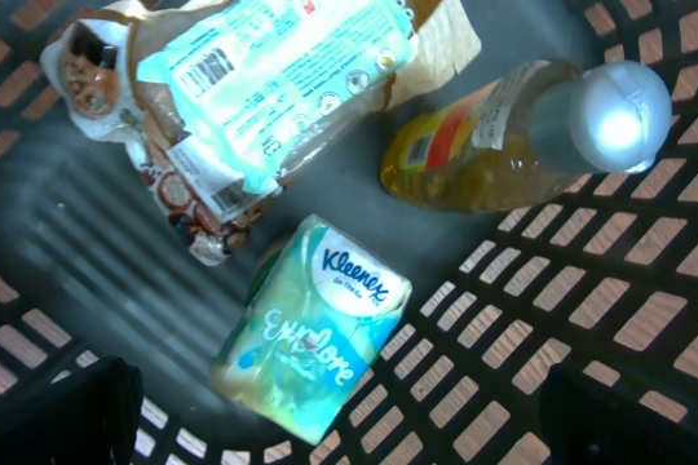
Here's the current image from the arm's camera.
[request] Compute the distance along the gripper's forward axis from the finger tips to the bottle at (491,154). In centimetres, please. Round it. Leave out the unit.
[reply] 7
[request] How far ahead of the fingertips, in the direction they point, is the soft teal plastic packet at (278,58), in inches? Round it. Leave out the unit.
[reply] 6
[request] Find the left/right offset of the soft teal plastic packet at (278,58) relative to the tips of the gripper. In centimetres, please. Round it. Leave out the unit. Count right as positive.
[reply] -3
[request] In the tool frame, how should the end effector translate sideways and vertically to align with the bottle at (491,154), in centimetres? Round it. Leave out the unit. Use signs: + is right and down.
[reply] (+6, -3)
